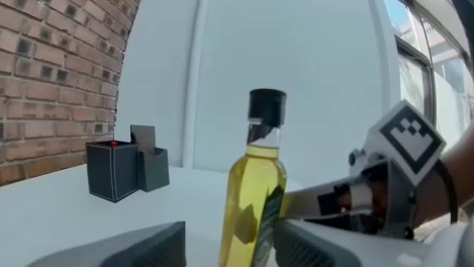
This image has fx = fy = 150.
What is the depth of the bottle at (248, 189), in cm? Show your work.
Physical span ≈ 4.5 cm
Endpoints: (228, 186), (283, 195)
Span in pixels = √((283 − 228)² + (195 − 186)²) = 56 px
Distance from the camera = focal length × physical span / span in pixels = 150 × 4.5 / 56 = 12.1 cm
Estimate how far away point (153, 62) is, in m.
0.59
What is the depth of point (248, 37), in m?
0.55
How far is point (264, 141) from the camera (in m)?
0.12
